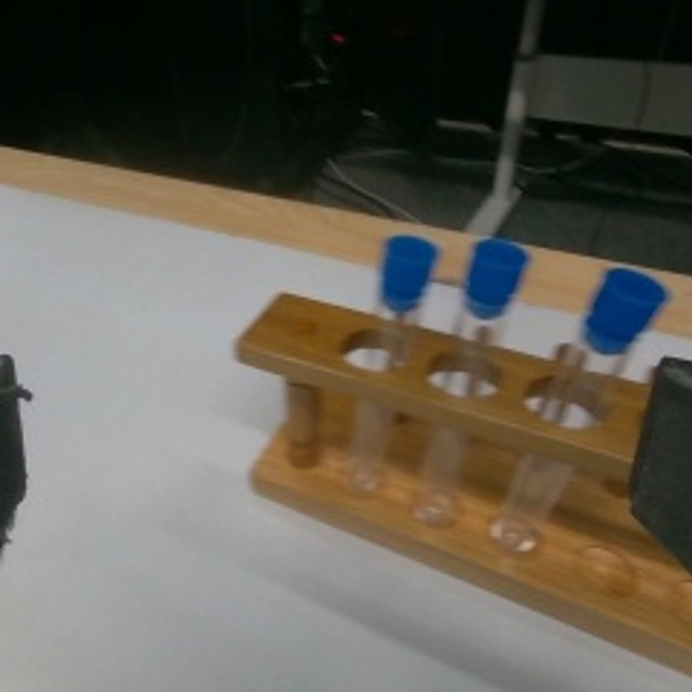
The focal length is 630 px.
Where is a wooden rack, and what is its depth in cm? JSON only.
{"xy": [601, 575], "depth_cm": 21.7}
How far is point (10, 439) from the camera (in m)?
0.081
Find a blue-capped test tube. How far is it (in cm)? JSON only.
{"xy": [407, 260], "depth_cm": 17.9}
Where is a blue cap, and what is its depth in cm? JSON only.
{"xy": [630, 298], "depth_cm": 15.6}
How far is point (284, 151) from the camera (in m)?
1.757
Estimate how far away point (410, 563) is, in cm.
24.1
